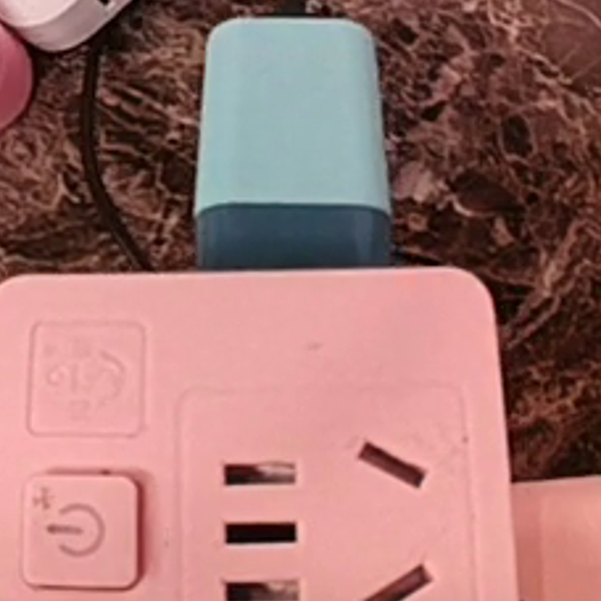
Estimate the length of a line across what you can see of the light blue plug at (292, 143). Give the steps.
True size ≈ 2.5 cm
Edge pixels: (201, 143), (383, 143)
Size in the image = 383 - 201 = 182 px
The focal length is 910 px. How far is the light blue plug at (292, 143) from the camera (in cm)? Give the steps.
Distance = focal length * true size / size in the image = 910 * 2.5 / 182 = 12.5 cm
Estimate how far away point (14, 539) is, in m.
0.089
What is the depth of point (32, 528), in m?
0.088
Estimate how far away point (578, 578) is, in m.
0.098
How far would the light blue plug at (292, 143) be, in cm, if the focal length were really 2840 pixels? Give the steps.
Distance = focal length * true size / size in the image = 2840 * 2.5 / 182 = 39.0 cm
